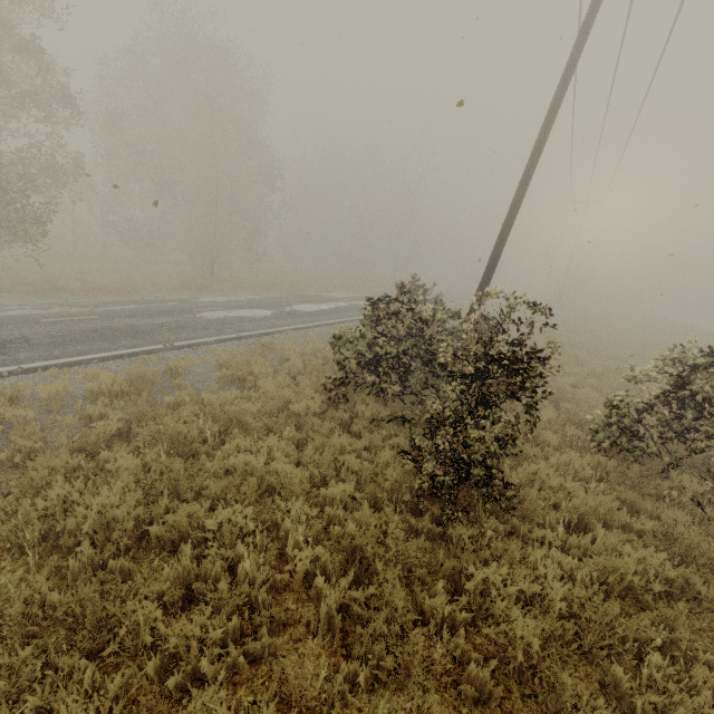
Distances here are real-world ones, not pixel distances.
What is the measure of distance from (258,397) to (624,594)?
6.76 meters

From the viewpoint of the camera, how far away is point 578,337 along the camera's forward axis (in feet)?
64.8

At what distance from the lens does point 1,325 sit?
9938 mm

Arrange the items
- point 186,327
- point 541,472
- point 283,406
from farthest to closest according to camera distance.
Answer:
point 186,327, point 283,406, point 541,472

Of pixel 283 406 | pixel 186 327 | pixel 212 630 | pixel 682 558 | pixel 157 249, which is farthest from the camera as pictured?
pixel 157 249

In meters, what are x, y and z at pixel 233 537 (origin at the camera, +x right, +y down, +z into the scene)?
(-1.49, 2.17, 4.31)

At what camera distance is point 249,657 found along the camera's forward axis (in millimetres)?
3273

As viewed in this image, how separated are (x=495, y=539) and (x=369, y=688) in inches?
92.6

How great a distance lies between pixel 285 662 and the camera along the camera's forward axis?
10.8ft

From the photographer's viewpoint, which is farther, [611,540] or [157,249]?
[157,249]

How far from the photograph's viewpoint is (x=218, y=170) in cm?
2202

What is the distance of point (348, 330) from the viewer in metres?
7.57

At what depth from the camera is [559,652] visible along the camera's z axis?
3320 mm

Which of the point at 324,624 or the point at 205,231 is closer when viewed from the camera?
the point at 324,624

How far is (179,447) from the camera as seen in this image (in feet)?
19.4

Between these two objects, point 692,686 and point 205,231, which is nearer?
point 692,686

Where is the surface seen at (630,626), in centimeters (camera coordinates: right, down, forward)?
(286, 282, 373)

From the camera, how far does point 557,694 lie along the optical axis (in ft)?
9.94

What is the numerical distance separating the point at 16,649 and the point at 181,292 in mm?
19399

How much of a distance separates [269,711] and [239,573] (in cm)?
134

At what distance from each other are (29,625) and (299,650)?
7.83ft
